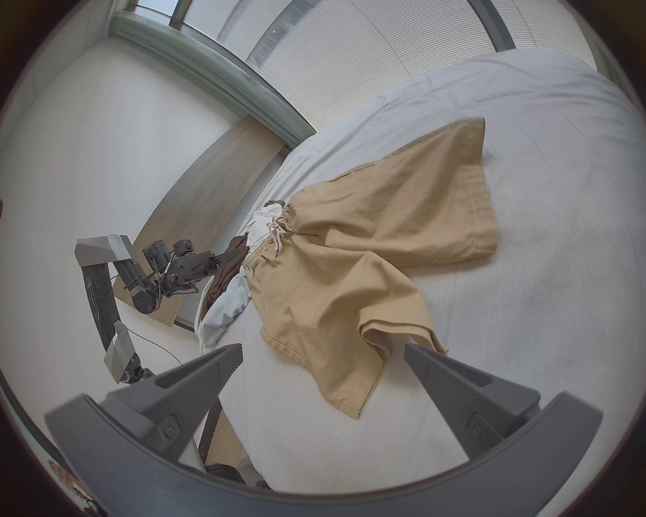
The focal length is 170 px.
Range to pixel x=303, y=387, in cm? 20.0
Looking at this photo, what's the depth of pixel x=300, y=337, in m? 0.187
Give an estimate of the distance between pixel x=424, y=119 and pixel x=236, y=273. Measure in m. 0.683
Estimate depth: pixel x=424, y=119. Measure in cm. 30.7
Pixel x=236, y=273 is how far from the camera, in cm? 53.1
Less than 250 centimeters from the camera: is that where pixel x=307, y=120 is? Yes.
